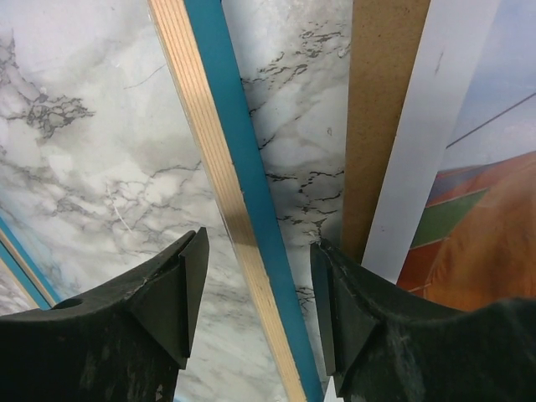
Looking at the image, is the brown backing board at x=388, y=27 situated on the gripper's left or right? Right.
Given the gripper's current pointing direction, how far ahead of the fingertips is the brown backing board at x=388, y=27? Approx. 2.0 centimeters.
